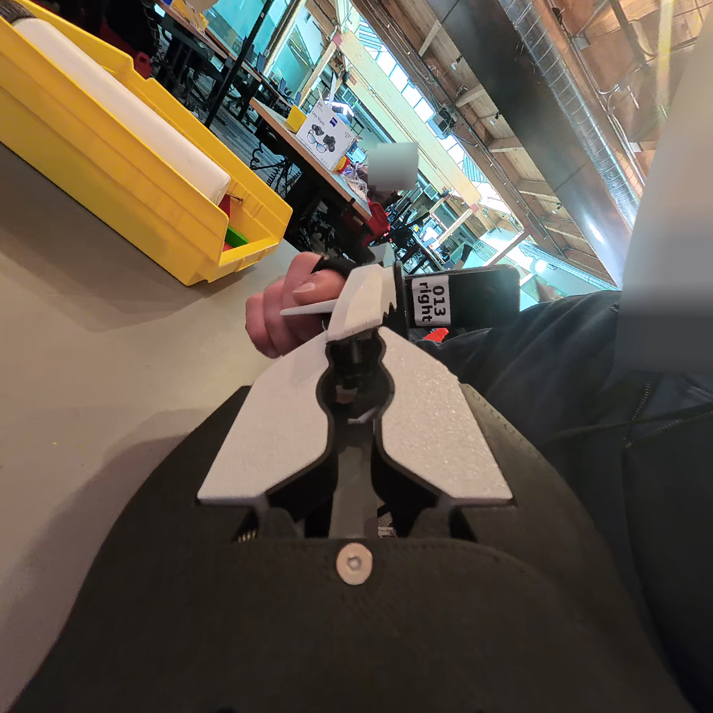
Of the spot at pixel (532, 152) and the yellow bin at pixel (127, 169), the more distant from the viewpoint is the spot at pixel (532, 152).
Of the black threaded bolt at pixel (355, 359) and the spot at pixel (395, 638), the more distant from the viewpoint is the black threaded bolt at pixel (355, 359).
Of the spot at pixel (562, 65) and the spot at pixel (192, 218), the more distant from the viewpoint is the spot at pixel (562, 65).
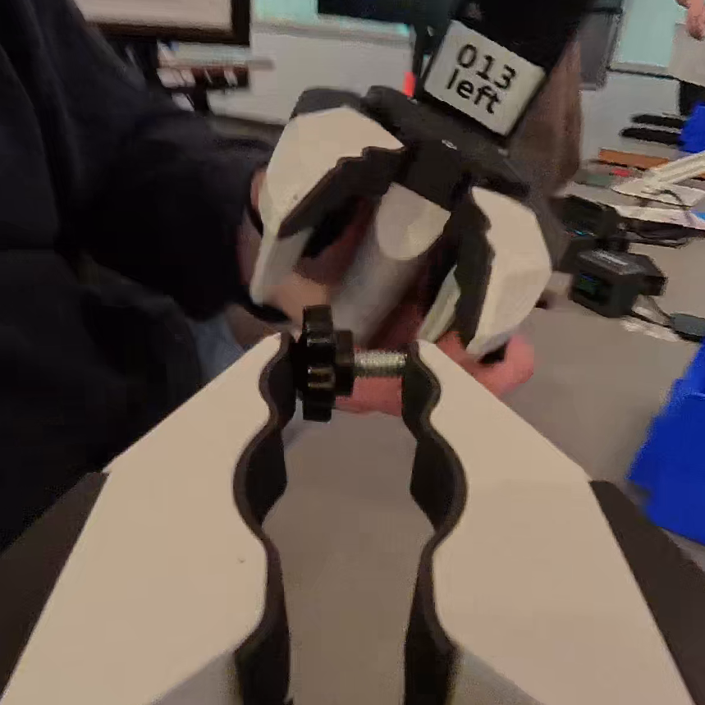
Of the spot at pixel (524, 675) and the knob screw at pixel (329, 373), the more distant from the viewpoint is the knob screw at pixel (329, 373).
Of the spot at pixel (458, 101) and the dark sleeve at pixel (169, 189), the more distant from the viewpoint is the dark sleeve at pixel (169, 189).
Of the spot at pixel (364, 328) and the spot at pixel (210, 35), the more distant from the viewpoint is the spot at pixel (210, 35).
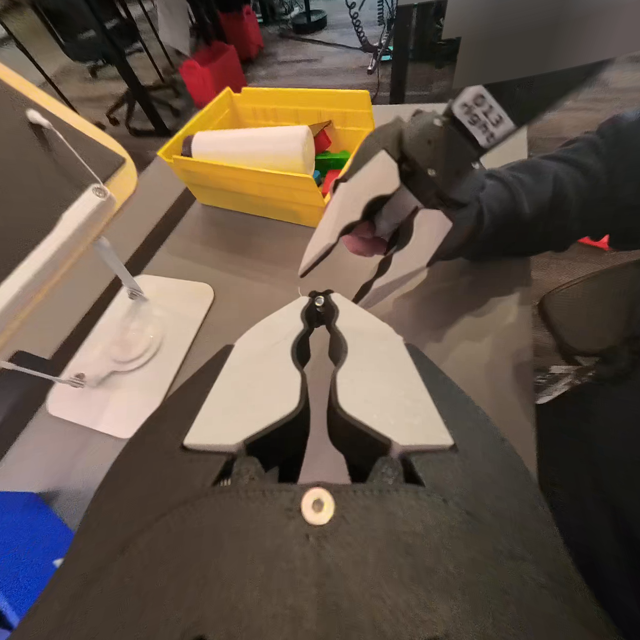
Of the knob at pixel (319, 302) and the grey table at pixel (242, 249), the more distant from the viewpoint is the grey table.
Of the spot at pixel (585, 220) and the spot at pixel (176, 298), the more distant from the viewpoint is the spot at pixel (176, 298).
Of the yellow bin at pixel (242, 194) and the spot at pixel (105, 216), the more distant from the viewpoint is the yellow bin at pixel (242, 194).
